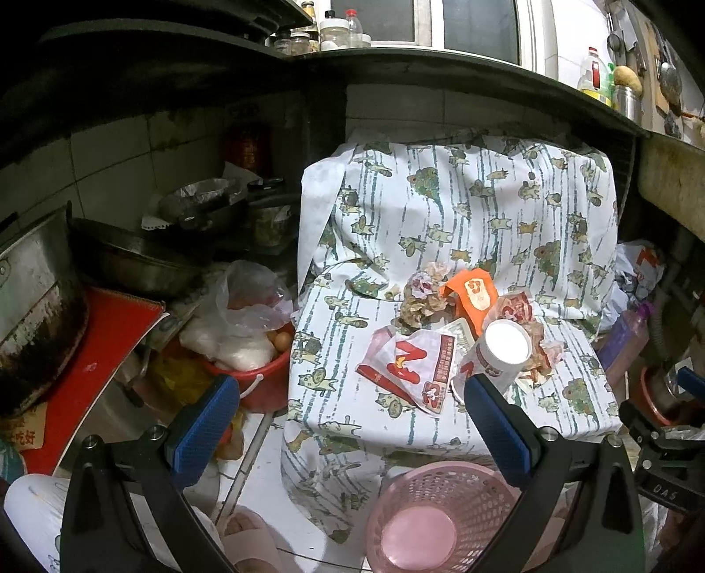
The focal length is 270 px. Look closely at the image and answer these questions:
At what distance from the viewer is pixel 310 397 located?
325 mm

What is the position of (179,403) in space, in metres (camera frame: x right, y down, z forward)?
(-0.337, 0.209, 0.421)

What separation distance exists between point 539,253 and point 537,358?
223 millimetres

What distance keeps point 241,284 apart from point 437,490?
541 millimetres

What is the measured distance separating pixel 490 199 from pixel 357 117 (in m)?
0.498

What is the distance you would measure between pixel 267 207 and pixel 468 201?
395mm

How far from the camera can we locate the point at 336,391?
1.097 ft

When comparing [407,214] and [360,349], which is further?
[407,214]

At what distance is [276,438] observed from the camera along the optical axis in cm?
57.4

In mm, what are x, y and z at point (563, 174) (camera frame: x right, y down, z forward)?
(398, -228, 352)

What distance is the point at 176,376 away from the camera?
43.4 centimetres

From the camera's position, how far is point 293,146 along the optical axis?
52.9cm

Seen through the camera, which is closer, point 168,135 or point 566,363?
point 566,363

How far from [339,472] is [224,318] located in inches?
13.53

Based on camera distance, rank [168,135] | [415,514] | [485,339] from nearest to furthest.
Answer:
[485,339]
[415,514]
[168,135]

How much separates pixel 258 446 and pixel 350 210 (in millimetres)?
557

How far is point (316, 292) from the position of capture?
0.479 metres

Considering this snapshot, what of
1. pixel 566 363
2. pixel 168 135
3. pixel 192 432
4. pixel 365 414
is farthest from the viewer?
pixel 168 135

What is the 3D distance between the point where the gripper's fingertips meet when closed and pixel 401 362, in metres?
0.216

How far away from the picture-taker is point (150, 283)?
0.352 meters

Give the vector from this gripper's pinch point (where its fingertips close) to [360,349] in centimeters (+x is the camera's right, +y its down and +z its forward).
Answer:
(1.3, 4.3, 26.4)

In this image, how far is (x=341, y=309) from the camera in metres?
0.467

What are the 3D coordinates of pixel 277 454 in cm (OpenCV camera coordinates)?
(-17.3, 37.0, 54.0)

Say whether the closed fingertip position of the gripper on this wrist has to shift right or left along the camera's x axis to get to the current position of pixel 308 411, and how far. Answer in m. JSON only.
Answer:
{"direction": "left", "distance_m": 0.052}

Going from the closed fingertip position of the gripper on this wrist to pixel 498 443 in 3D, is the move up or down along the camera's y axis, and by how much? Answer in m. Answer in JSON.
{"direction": "down", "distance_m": 0.017}

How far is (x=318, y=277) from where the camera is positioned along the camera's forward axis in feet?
1.701

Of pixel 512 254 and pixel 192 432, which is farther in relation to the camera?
pixel 512 254
